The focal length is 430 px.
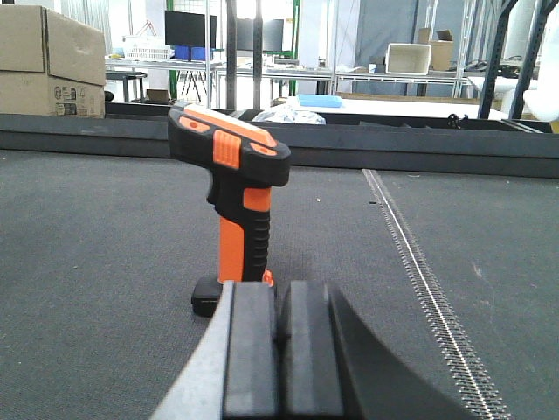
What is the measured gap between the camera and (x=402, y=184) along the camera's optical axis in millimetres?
814

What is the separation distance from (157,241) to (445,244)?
1.220 ft

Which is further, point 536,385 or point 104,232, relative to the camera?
point 104,232

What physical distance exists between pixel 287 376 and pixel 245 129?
0.288 metres

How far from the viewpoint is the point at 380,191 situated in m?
0.771

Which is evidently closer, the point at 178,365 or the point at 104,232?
the point at 178,365

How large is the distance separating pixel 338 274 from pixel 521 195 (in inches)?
18.60

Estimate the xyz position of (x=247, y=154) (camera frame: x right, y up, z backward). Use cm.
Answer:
(-2.5, 3.4, -34.1)

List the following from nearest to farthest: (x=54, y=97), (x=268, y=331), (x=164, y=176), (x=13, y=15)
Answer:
(x=268, y=331)
(x=164, y=176)
(x=13, y=15)
(x=54, y=97)

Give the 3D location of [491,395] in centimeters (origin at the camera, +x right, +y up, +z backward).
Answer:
(15.7, -14.6, -32.2)

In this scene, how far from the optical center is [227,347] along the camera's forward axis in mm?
90

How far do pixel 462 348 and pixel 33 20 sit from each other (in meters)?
0.967

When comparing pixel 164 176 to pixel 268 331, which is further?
pixel 164 176

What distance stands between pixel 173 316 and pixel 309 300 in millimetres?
319

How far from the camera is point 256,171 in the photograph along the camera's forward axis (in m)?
0.345

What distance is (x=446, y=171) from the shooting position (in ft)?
2.950

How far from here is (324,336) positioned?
0.096 meters

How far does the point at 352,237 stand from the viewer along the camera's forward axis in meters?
0.581

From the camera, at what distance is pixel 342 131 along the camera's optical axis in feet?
2.928

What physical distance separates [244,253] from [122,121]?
0.659 metres

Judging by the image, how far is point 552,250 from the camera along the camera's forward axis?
0.564 metres

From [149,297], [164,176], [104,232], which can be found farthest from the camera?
[164,176]

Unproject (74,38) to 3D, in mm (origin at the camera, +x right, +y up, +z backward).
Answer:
(-477, 371, -1017)
